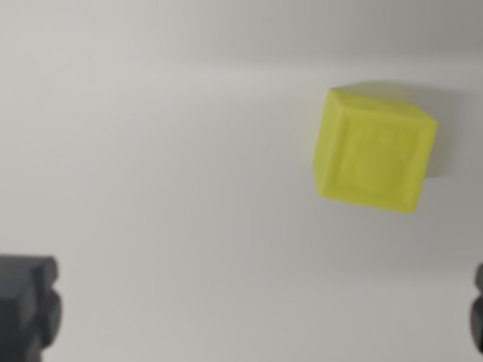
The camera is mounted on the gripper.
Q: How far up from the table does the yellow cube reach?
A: Approx. 0.053 m
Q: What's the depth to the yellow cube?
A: Approx. 0.290 m
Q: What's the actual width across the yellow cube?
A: Approx. 0.064 m
